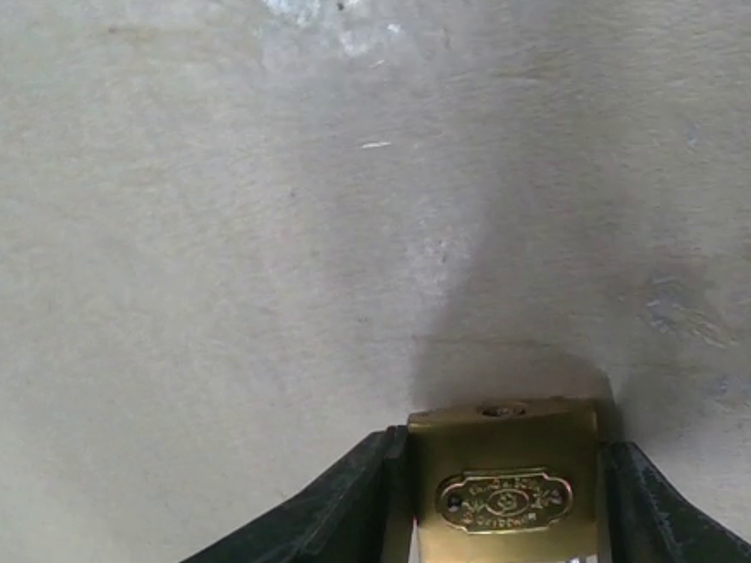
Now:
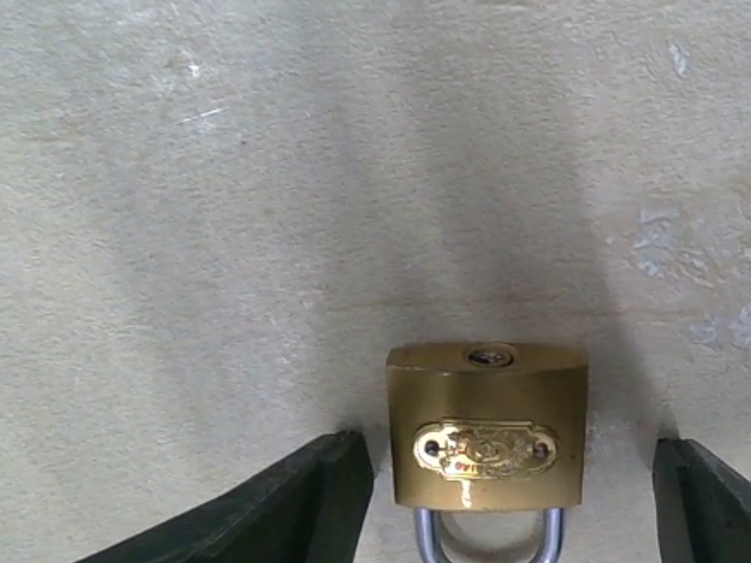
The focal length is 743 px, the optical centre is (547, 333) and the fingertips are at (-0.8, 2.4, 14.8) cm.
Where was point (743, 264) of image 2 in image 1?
out of view
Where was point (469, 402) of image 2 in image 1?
[486, 451]
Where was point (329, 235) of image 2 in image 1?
[366, 276]
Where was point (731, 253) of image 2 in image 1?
[744, 318]
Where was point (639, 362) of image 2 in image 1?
[651, 412]
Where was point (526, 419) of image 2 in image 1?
[542, 464]
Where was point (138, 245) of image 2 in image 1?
[211, 275]
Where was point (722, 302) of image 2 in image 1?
[735, 362]
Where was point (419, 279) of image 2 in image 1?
[446, 320]
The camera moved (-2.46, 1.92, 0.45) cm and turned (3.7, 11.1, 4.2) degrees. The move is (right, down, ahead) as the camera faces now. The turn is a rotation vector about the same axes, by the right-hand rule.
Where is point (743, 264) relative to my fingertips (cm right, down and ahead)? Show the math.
Same point in image 1: out of view, so can't triangulate
Depth ≈ 13.7 cm
Right of the camera = (x − centre x) × depth ÷ focal length = (743 − 547) × 13.7 ÷ 743 = 3.6 cm
Down from the camera = (y − centre y) × depth ÷ focal length = (264 − 333) × 13.7 ÷ 743 = -1.3 cm
From the fingertips = (right, down, depth) − fingertips = (3.6, -1.3, 13.7) − (-0.8, 2.4, 14.8) = (4.4, -3.7, -1.1) cm
Between the fingers? no
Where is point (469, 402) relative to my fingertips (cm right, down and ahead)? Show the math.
Same point in image 1: (486, 451)
Lens distortion: small
With the camera's turn undone = (486, 451) rotated by (-3.7, -11.1, -4.2) degrees = (346, 516)
Parallax in x = 346 − 469 = -123 px
Pixels from centre = 346 − 547 = -201 px
Depth = (focal length × move right − pixels from centre × move ahead) ÷ parallax = (743 × (-2.46) − (-201) × 0.45) ÷ (-123) = (-1827.78 − (-90.45)) ÷ (-123) = -1737.33 ÷ (-123) = 14.1 cm
Right of the camera = (x − centre x) × depth ÷ focal length = (469 − 547) × 14.1 ÷ 743 = -1.5 cm
Down from the camera = (y − centre y) × depth ÷ focal length = (402 − 333) × 14.1 ÷ 743 = 1.3 cm
From the fingertips = (right, down, depth) − fingertips = (-1.5, 1.3, 14.1) − (-0.8, 2.4, 14.8) = (-0.7, -1.1, -0.7) cm
Between the fingers? maybe
